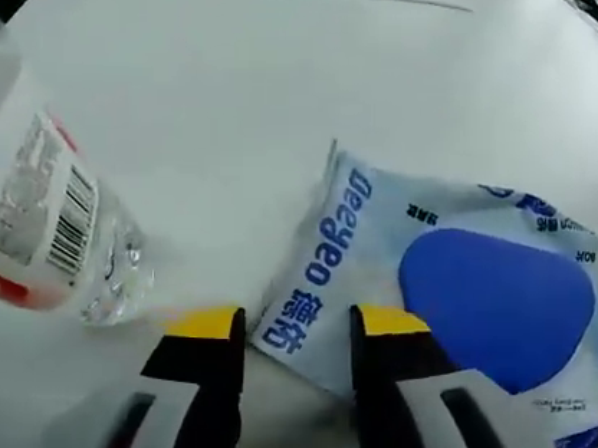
### In this picture, how far from the camera is pixel column 375, row 16?
243 mm

### Between pixel column 302, row 289 and pixel column 381, row 152, which is nearer the lens?
Pixel column 302, row 289

### Straight-line distance, pixel column 381, row 152 to pixel column 486, row 84?
153 mm

### How long would a straight line from pixel column 375, row 16 to pixel column 502, row 243 be?
248 mm

### Give me the depth of pixel column 486, row 84.
216 mm

### Now find how far pixel column 84, row 208 is from pixel column 302, row 289.
87 mm

